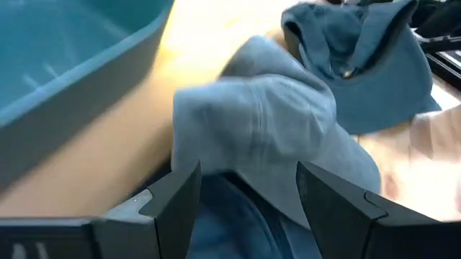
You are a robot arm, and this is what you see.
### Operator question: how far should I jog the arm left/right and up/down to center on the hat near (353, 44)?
Right 184 mm and up 60 mm.

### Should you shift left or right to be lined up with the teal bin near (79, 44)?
Left.

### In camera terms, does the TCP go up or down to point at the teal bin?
Up.

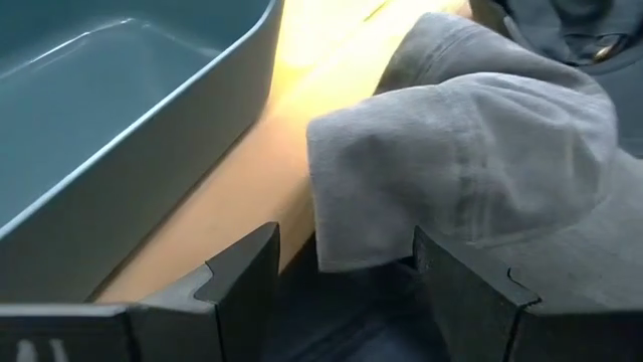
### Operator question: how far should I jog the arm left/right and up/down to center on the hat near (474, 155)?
Right 43 mm and up 25 mm.

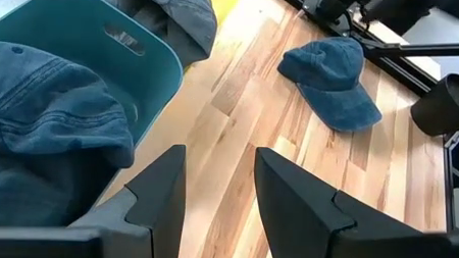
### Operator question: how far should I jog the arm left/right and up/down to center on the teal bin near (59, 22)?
Left 179 mm and up 13 mm.

